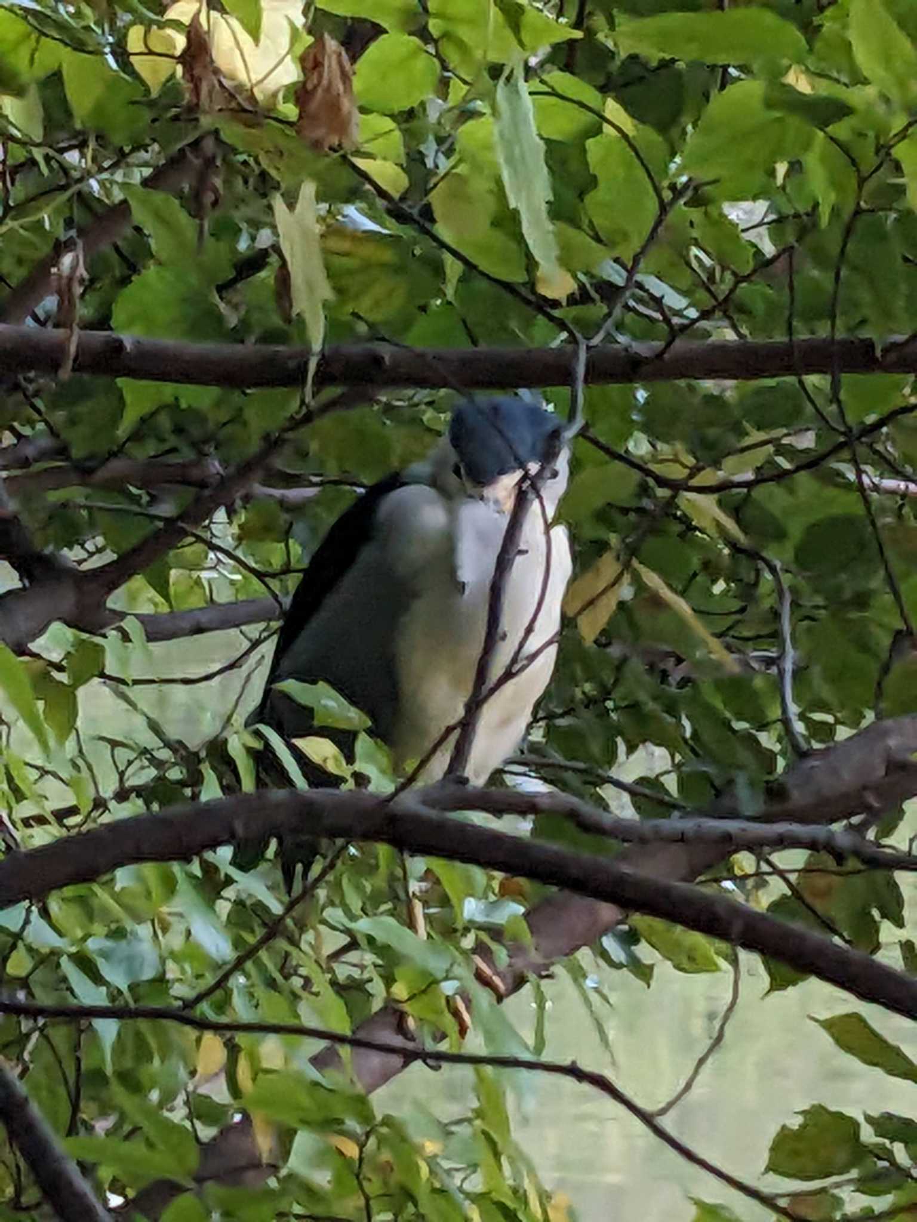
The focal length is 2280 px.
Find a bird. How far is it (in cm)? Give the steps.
Location: (437, 596)
Opposite edges: (286, 875), (536, 406)
Apparent size = √((536 − 286)² + (875 − 406)²) = 531 px
True size ≈ 49.0 cm
Distance = focal length × true size ÷ apparent size = 2280 × 49.0 ÷ 531 = 210.4 cm
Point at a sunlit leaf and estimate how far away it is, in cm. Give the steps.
Location: (526, 172)
Opposite edges: (506, 72), (555, 297)
Apparent size = √((555 − 506)² + (297 − 72)²) = 230 px
True size ≈ 12.8 cm
Distance = focal length × true size ÷ apparent size = 2280 × 12.8 ÷ 230 = 126.9 cm
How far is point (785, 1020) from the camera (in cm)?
266.6
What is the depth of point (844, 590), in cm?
180.9
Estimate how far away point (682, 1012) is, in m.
2.67
